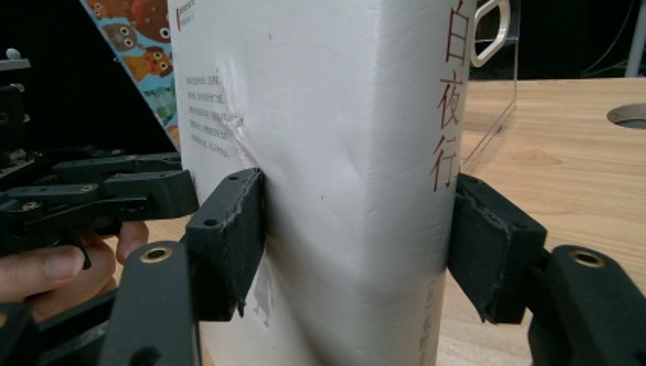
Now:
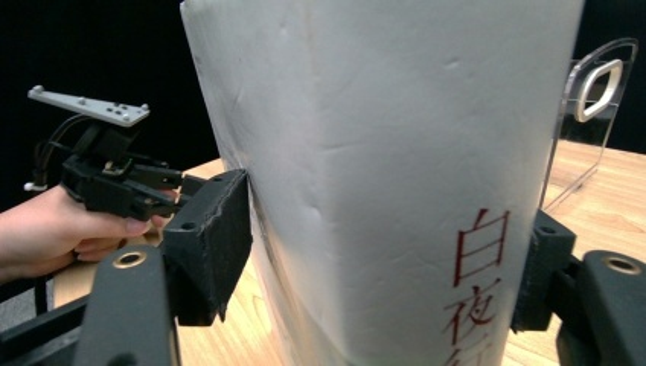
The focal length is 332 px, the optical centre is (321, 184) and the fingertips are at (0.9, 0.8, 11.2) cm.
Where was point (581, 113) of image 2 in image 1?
[474, 58]
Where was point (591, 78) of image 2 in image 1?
[477, 15]
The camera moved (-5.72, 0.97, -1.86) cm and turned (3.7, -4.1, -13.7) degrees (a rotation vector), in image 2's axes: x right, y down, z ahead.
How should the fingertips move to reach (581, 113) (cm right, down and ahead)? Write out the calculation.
In image 1: (474, 58)
Lens distortion: small
Without the rotation = (474, 58) rotated by (-3.7, 4.1, 13.7) degrees = (524, 120)
Shift in x = 524 - 581 = -57 px
Pixels from centre = 524 - 321 = 203 px
Depth = (focal length * move right - pixels from centre * move ahead) / shift = (332 * (-5.72) - 203 * (-1.86)) / (-57) = (-1899.04 - (-377.58)) / (-57) = -1521.46 / (-57) = 26.7 cm
Right of the camera: about 21.2 cm
Down from the camera: about -5.7 cm
From the fingertips = (right, down, depth) - fingertips = (21.2, -5.7, 26.7) - (0.9, 0.8, 11.2) = (20.3, -6.5, 15.5) cm
Between the fingers? no
